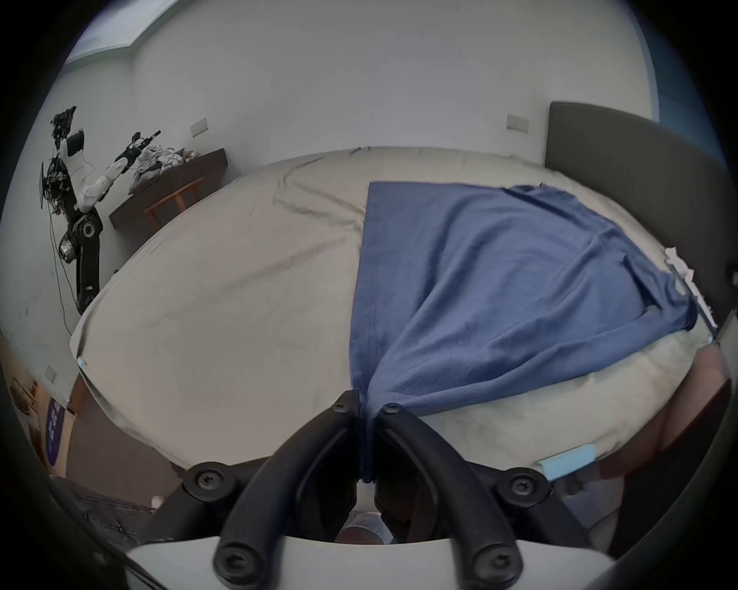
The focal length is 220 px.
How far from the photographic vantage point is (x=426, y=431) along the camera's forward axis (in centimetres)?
6.9

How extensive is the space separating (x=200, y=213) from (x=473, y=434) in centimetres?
89.4

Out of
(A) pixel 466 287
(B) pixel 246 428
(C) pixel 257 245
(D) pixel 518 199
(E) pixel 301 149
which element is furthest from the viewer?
(E) pixel 301 149

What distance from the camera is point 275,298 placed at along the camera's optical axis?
0.738ft

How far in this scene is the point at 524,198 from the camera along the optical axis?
396 millimetres

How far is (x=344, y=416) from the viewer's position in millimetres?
80

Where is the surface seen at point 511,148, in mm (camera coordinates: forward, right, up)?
(1030, 939, 979)

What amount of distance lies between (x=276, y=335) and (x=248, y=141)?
1586 mm

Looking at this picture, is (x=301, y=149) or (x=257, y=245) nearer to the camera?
(x=257, y=245)

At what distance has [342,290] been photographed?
8.81 inches

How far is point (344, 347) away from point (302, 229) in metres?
0.245

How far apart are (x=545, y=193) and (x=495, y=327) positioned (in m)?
0.480

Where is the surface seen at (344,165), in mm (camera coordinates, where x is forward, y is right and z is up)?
(743, -97, 502)

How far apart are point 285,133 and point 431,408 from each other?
157.1 centimetres

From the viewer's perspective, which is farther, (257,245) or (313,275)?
(257,245)

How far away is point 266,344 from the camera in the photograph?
0.182m

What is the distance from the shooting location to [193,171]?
892mm

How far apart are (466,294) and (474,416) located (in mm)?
112

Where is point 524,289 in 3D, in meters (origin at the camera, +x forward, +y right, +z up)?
(0.195, 0.165, 0.007)

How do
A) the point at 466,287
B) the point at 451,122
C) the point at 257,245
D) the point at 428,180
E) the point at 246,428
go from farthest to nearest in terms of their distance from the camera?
the point at 451,122
the point at 428,180
the point at 257,245
the point at 466,287
the point at 246,428

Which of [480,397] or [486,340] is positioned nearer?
[480,397]

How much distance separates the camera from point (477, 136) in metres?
1.026

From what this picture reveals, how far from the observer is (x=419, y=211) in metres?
0.340
